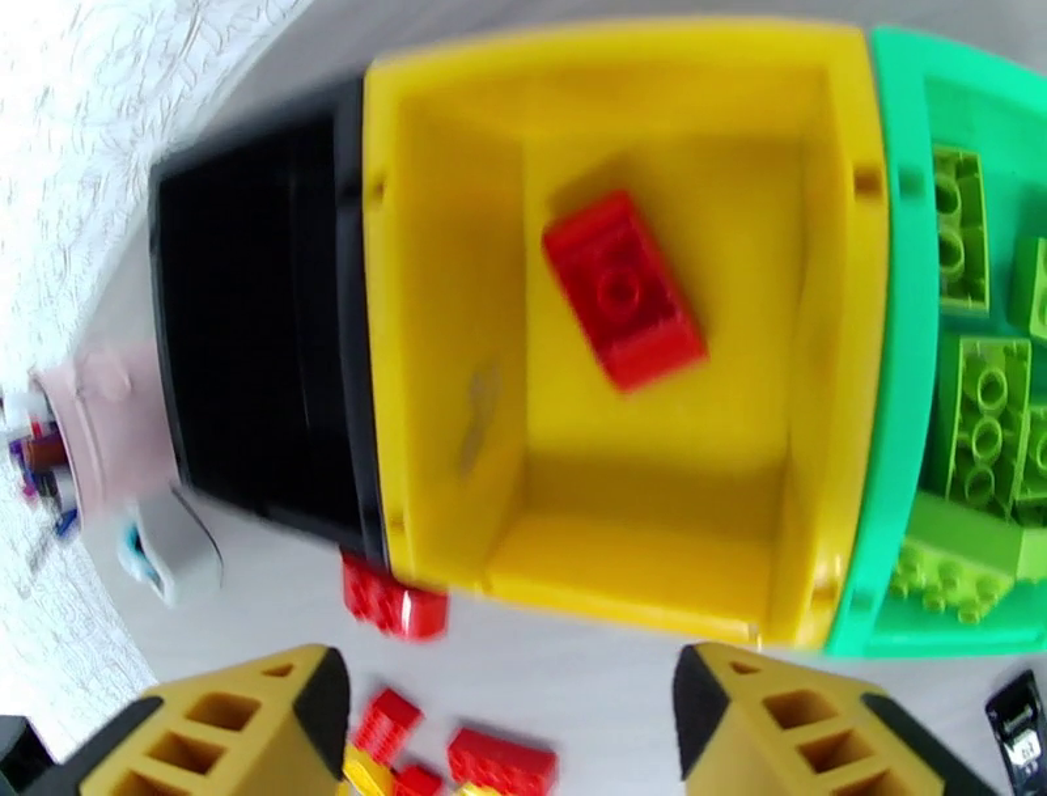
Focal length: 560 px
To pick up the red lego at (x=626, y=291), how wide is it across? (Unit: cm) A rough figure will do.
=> 3
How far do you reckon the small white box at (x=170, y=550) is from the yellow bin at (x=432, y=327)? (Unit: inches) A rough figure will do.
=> 12
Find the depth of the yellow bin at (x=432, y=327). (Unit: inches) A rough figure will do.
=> 6
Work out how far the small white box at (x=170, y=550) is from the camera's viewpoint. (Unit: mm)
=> 319
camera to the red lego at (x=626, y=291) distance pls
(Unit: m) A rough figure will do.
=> 0.17
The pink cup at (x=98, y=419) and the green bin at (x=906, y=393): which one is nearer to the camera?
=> green bin
